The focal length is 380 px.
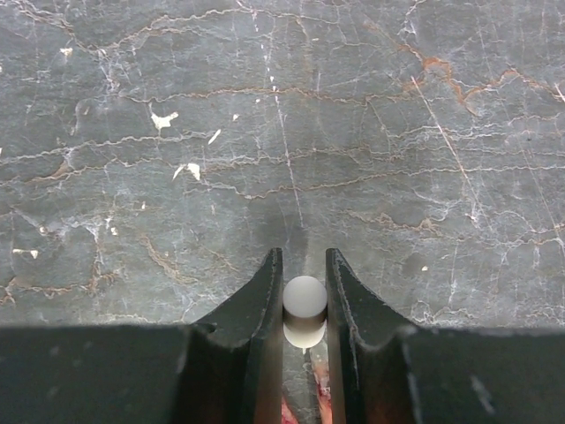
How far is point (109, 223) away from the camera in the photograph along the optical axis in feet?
0.548

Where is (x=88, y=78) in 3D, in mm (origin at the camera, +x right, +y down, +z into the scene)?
(-81, -56, 165)

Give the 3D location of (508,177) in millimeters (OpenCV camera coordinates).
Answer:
(123, -19, 197)

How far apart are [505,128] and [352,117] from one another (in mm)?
87

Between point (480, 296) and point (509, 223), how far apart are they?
0.043 m

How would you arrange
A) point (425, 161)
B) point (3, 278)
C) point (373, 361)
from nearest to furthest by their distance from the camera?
point (373, 361), point (3, 278), point (425, 161)

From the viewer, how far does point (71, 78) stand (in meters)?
0.164

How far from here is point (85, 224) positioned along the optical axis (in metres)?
0.166

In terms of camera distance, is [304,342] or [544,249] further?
[544,249]

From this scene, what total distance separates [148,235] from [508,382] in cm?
15.9

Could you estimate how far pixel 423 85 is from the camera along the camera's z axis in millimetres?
189

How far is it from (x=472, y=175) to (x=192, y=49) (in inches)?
5.94

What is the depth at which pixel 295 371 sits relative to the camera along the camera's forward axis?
0.177m

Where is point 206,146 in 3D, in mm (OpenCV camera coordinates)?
(-33, -29, 173)

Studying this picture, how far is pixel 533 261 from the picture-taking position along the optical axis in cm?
20.0

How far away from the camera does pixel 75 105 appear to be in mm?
165

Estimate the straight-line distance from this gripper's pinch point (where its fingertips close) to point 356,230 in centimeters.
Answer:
4.4

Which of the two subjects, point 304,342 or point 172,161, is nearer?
point 304,342

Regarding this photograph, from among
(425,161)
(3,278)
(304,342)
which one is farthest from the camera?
(425,161)

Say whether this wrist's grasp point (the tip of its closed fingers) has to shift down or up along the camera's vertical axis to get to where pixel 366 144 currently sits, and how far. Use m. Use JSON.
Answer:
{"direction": "up", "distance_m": 0.050}

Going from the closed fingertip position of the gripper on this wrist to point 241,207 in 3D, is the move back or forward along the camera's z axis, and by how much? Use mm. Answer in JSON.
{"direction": "forward", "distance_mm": 26}

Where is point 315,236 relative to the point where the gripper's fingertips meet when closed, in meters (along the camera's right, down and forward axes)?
(0.006, -0.006, 0.032)

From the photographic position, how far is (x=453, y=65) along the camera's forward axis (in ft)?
0.629

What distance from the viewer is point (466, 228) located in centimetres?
19.4

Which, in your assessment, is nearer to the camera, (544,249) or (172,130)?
(172,130)

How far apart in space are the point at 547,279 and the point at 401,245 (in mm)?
93

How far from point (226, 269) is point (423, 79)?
13.5 centimetres
